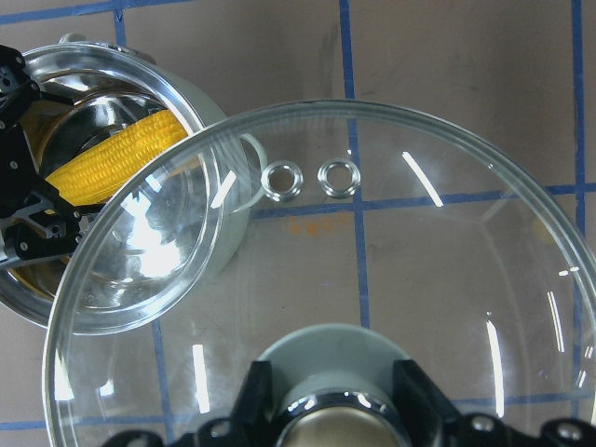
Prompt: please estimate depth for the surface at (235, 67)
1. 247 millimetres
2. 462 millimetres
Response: 2. 462 millimetres

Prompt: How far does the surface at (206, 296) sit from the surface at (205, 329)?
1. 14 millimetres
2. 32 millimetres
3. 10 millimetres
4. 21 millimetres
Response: 2. 32 millimetres

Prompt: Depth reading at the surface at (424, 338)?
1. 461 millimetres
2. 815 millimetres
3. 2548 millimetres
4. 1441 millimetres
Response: 1. 461 millimetres

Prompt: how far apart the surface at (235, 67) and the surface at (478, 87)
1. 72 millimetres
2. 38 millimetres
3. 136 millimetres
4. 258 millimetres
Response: 4. 258 millimetres

